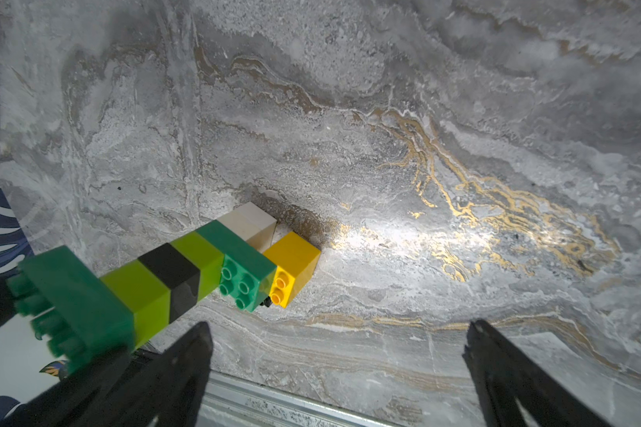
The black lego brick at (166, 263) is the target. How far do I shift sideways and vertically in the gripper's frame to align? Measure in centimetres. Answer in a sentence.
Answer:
Aligning the claw with the black lego brick at (166, 263) in the end effector's frame takes 11.1 centimetres left and 2.4 centimetres down.
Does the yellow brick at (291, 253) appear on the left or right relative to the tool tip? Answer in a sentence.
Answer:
To grasp the yellow brick at (291, 253), the jaws have to slide left.
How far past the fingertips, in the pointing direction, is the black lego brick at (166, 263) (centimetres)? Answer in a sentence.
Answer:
Depth-wise, along the approach, the black lego brick at (166, 263) lies in front of the fingers by 6.2 centimetres.
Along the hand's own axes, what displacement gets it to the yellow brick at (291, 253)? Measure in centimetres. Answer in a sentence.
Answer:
In gripper coordinates, the offset from the fingertips to the yellow brick at (291, 253) is 4.2 centimetres left, 4.5 centimetres down and 9.7 centimetres forward.
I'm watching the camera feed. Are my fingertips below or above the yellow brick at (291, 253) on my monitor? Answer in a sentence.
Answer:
The fingertips appear below the yellow brick at (291, 253) in the image.
